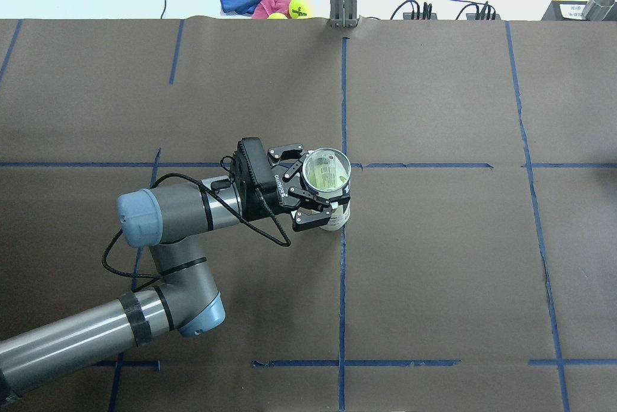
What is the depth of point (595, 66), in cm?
99.2
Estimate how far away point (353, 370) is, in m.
0.756
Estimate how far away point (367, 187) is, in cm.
88.3
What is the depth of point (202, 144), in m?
0.909
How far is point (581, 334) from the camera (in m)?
0.779
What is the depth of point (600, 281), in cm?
81.6
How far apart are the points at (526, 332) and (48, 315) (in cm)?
88.9
